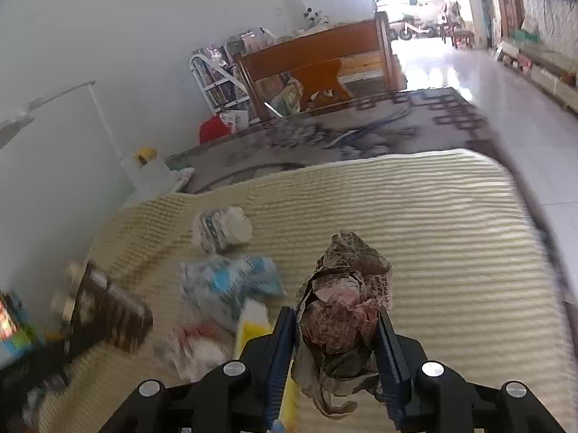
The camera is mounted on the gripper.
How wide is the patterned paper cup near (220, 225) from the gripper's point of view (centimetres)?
6 cm

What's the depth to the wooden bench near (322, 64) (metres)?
0.62 m

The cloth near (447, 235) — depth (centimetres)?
29 cm

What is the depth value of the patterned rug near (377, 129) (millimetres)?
498 mm

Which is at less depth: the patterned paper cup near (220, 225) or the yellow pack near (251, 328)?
the yellow pack

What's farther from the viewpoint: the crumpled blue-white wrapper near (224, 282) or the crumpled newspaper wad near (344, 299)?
the crumpled blue-white wrapper

